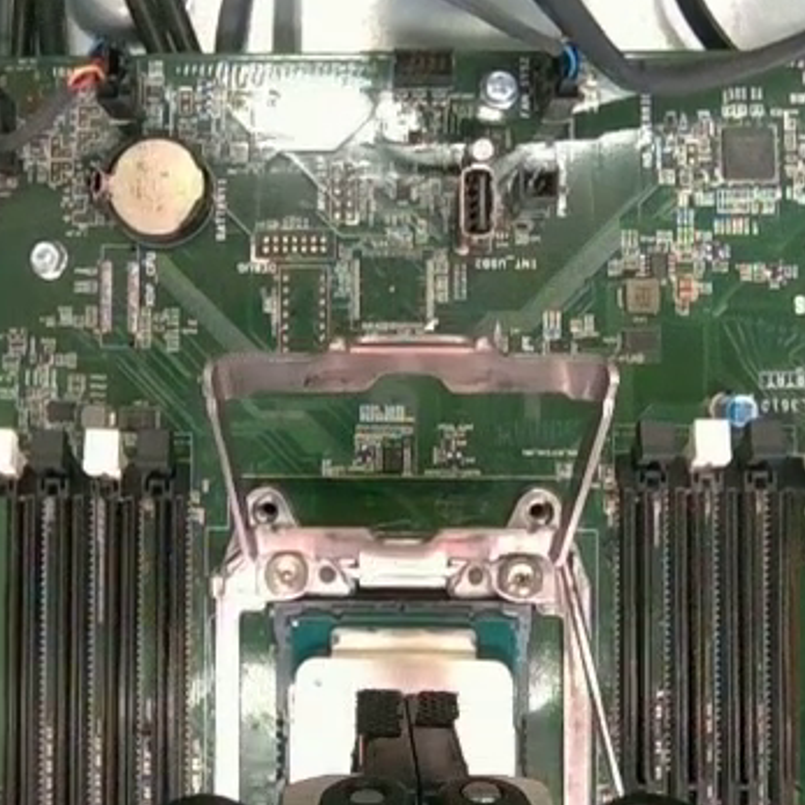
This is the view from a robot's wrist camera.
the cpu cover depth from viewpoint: 18.7 centimetres
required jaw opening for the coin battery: 2.2 centimetres
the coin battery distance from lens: 18.7 centimetres
